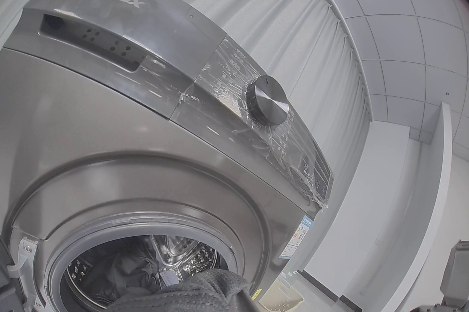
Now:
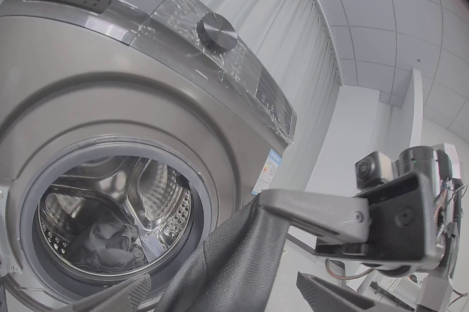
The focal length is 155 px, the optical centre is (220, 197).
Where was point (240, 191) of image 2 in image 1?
[267, 256]
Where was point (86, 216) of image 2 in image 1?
[110, 245]
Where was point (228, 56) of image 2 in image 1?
[276, 129]
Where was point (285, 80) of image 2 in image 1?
[318, 120]
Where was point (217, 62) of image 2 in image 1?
[264, 138]
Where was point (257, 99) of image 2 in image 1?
[299, 172]
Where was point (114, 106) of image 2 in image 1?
[151, 184]
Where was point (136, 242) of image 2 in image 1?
[155, 277]
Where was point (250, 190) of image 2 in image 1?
[278, 255]
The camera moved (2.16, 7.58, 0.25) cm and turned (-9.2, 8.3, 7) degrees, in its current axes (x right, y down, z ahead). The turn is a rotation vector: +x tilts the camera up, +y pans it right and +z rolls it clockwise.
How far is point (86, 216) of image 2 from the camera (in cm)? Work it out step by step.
Same point in image 1: (110, 245)
Lens distortion: too large to triangulate
Estimated depth ~ 39.2 cm
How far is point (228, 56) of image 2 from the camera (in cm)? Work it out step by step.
Same point in image 1: (276, 129)
Lens distortion: too large to triangulate
Estimated depth ~ 17.3 cm
